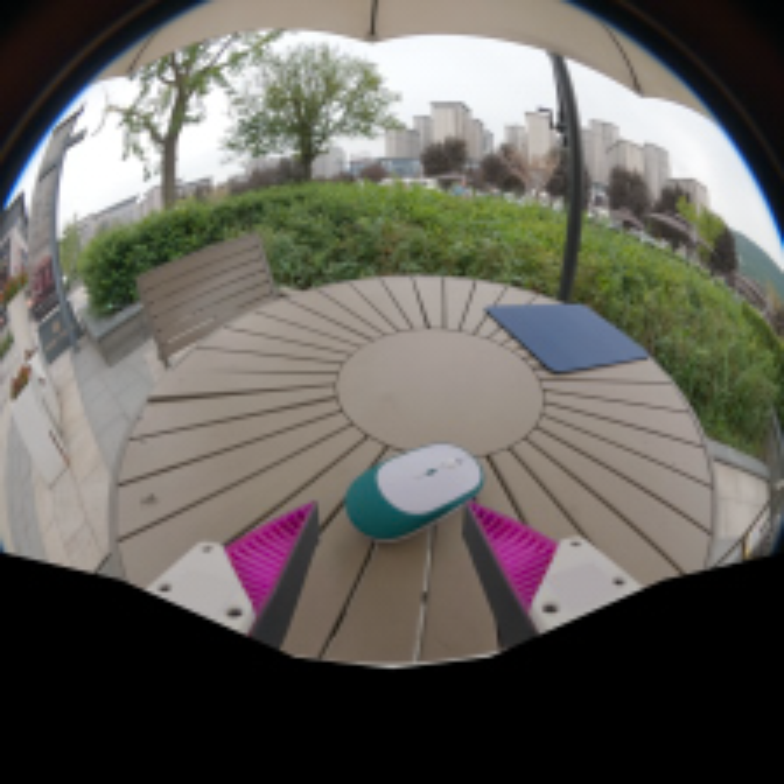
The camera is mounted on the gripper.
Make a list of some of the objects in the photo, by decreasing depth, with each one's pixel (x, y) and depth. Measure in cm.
brown wooden bench: [187, 299]; 75.5 cm
dark blue mouse pad: [565, 337]; 41.6 cm
teal and white mouse: [407, 491]; 19.3 cm

